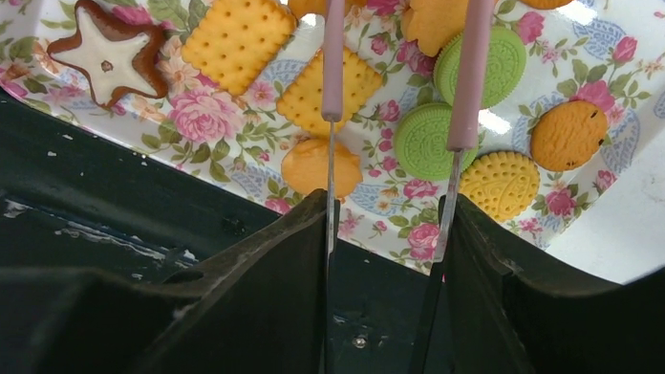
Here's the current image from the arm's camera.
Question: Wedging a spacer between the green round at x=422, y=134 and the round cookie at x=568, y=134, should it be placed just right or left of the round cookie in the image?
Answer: left

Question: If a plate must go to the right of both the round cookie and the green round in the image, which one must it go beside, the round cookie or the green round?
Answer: the round cookie

